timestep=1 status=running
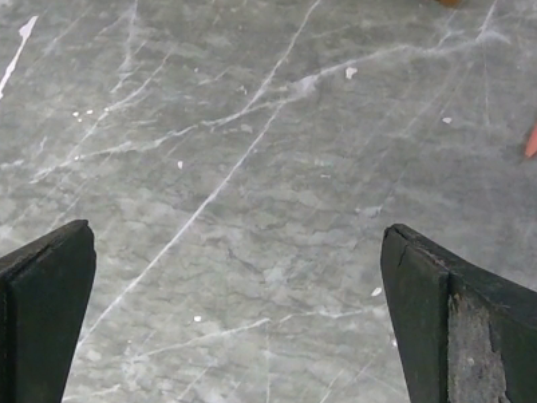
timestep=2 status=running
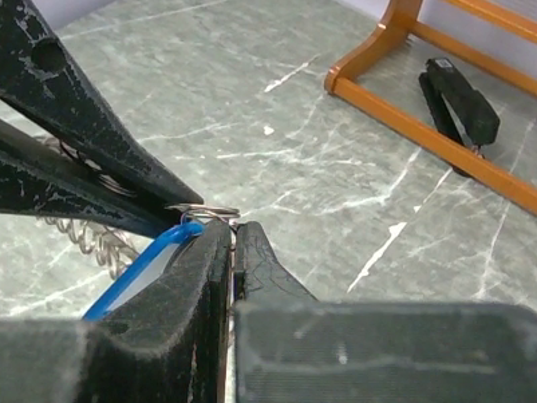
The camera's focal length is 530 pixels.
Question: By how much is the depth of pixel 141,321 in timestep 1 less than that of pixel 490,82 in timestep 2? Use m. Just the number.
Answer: 0.304

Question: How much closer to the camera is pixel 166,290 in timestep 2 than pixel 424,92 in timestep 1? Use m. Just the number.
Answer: 0.281

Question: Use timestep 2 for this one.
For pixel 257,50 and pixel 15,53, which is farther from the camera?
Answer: pixel 257,50

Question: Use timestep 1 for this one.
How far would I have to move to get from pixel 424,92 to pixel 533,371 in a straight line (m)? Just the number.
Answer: 0.332

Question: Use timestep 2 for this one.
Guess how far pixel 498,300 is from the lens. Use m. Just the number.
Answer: 0.480

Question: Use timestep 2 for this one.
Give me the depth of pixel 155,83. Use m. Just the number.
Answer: 0.623

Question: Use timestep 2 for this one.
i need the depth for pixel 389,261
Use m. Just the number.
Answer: 0.497

